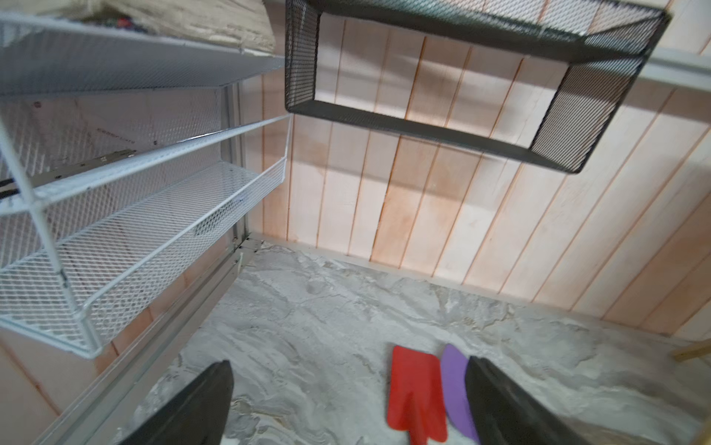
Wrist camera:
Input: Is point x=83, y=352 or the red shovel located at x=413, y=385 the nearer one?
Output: point x=83, y=352
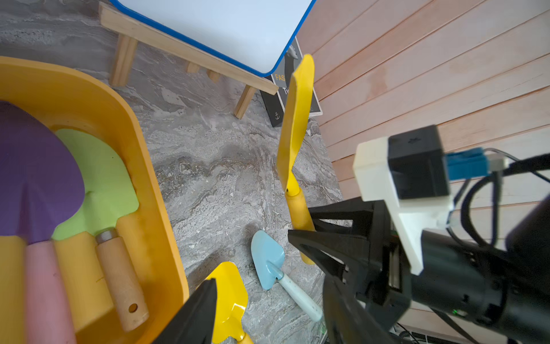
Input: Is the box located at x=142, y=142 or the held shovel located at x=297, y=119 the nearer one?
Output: held shovel
